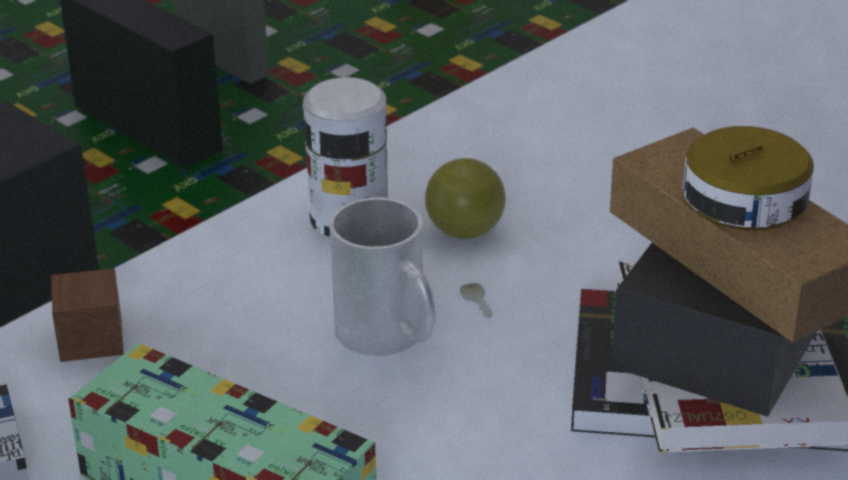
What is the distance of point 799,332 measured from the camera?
1.10 meters

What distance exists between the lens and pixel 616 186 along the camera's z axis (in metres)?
1.22

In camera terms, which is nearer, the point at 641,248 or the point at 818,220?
the point at 818,220

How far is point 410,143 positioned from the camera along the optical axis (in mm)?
1532

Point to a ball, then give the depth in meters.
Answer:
(465,198), 1.361 meters

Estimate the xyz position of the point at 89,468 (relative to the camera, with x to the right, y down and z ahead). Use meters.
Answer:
(-0.228, 0.156, 1.159)

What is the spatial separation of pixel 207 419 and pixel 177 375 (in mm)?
52

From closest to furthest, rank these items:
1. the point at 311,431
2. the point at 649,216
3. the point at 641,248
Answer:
the point at 311,431, the point at 649,216, the point at 641,248

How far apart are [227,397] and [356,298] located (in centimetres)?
15.9

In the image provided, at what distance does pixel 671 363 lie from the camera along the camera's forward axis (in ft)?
3.83

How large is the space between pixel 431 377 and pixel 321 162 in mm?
214

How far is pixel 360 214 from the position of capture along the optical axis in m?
1.28

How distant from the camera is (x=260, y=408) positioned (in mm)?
1120

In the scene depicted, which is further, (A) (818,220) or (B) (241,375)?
(B) (241,375)

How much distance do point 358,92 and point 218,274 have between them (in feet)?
0.60

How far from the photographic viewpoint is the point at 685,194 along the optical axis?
1153 mm

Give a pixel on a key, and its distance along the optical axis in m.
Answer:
[476,296], 1.334 m

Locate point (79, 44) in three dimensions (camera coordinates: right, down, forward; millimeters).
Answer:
(-681, -386, 3358)

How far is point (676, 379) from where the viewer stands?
1.17m
